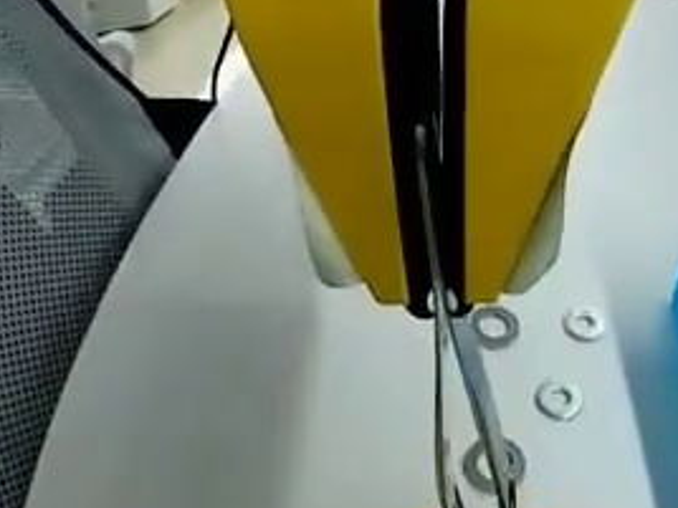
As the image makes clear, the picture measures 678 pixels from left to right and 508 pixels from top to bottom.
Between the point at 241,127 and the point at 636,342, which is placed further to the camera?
the point at 241,127

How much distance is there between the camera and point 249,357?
192mm

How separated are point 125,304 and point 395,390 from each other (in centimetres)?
12.3

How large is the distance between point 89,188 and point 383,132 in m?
0.244

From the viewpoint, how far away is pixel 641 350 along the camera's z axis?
0.172 m

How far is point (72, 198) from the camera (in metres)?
0.247

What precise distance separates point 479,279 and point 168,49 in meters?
2.945

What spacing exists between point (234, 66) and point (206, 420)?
2.319 meters

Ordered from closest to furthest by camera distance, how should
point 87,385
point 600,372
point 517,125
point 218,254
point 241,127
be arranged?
point 517,125 → point 600,372 → point 87,385 → point 218,254 → point 241,127

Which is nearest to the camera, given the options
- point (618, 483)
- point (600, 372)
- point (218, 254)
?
point (618, 483)

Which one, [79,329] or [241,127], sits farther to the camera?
[241,127]

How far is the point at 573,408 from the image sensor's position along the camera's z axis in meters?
0.159

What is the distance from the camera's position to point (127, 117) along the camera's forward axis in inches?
10.88

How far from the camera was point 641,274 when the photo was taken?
7.88 inches

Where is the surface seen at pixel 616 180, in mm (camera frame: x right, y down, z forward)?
(142, -40, 251)

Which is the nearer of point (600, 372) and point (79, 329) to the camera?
point (600, 372)

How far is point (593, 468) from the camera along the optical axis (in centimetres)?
14.2

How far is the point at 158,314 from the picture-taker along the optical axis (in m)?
0.213

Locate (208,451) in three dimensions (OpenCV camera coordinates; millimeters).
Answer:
(-46, 63, 165)

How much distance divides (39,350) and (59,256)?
0.044 m

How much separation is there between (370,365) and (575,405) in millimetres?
72

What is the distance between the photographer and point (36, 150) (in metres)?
0.229

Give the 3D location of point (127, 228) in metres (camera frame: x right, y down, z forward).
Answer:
(-0.116, -0.014, 0.275)
